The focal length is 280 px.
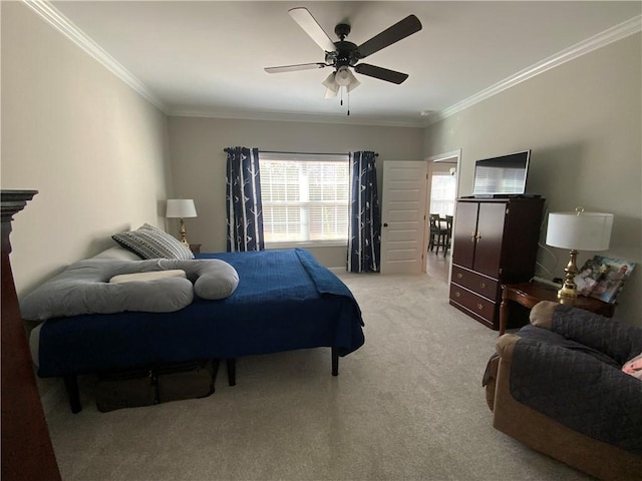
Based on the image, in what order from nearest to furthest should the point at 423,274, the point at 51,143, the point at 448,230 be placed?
the point at 51,143 → the point at 423,274 → the point at 448,230

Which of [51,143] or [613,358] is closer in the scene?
[613,358]

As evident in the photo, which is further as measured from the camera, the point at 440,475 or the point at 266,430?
the point at 266,430

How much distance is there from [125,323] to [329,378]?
4.51ft

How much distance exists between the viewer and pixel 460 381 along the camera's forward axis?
6.61ft

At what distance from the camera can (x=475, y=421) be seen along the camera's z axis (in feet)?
5.43

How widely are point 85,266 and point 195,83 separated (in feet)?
7.34

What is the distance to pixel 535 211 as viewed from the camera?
2.63 metres

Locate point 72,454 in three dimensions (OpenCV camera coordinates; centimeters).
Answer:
(-129, 111, 143)

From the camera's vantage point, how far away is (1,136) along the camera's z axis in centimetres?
146

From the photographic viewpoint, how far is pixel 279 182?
4.47 meters

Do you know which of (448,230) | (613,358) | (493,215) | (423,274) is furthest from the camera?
(448,230)

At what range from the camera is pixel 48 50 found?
181 cm

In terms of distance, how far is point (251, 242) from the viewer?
4359mm

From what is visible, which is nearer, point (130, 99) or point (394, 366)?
point (394, 366)

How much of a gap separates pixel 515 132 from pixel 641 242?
4.97 ft

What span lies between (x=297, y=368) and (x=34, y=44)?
2.74 m

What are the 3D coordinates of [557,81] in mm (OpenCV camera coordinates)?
(2124, -1429, 2488)

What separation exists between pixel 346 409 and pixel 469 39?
2.84 meters

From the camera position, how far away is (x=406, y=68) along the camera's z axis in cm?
269

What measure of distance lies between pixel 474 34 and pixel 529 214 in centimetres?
163

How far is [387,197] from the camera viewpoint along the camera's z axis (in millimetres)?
4566

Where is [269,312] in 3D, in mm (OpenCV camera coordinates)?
(-337, 468, 1805)
